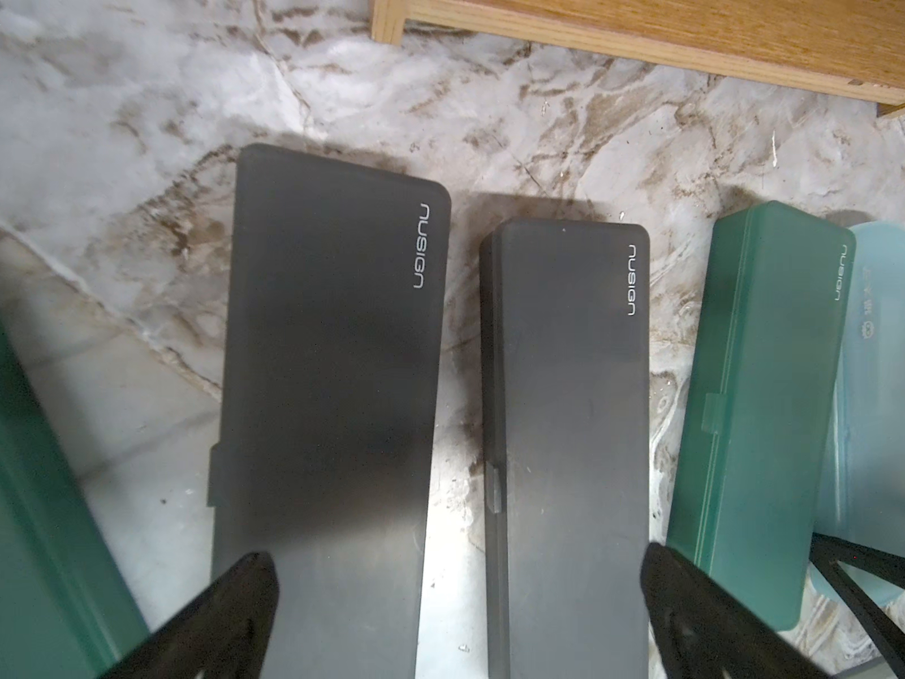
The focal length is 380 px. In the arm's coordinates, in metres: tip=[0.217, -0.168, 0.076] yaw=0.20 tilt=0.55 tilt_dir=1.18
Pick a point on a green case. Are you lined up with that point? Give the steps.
Green case: pixel (777, 286)
Spot straight below the gripper: (422, 503)
Gap right in the image ≈ 0.173 m
Gap up in the image ≈ 0.077 m
Image right, in the arm's axes = (cos(yaw), sin(yaw)) = (cos(0.20), sin(0.20)) = (0.980, 0.199)
Image up, in the arm's axes = (-sin(yaw), cos(yaw)) = (-0.199, 0.980)
Move = gap right × image right + gap up × image up = 0.173 × (0.980, 0.199) + 0.077 × (-0.199, 0.980) = (0.154, 0.110) m
Goal = tip + move = (0.217, -0.168) + (0.154, 0.110) = (0.371, -0.058) m
Length of the move = √(0.154² + 0.110²) = 0.189 m
Lined up (within 0.02 m)? 0.189 ≥ 0.02, so no
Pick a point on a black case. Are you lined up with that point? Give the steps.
Black case: pixel (320, 460)
Spot straight below the gripper: (422, 503)
Gap right in the image ≈ -0.033 m
Gap up in the image ≈ 0.017 m
Image right, in the arm's axes = (cos(yaw), sin(yaw)) = (cos(0.20), sin(0.20)) = (0.980, 0.199)
Image up, in the arm's axes = (-sin(yaw), cos(yaw)) = (-0.199, 0.980)
Move = gap right × image right + gap up × image up = -0.033 × (0.980, 0.199) + 0.017 × (-0.199, 0.980) = (-0.036, 0.010) m
Goal = tip + move = (0.217, -0.168) + (-0.036, 0.010) = (0.181, -0.158) m
Length of the move = √((-0.036)² + 0.010²) = 0.037 m
Lined up (within 0.02 m)? 0.037 ≥ 0.02, so no
